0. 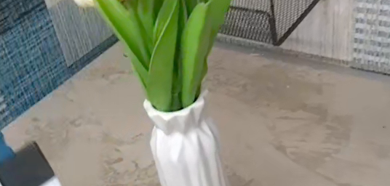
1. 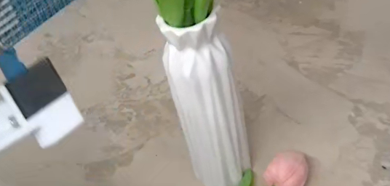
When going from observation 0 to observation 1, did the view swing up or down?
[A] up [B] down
B
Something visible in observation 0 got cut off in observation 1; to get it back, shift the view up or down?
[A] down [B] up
B
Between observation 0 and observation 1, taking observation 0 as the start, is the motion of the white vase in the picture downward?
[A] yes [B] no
B
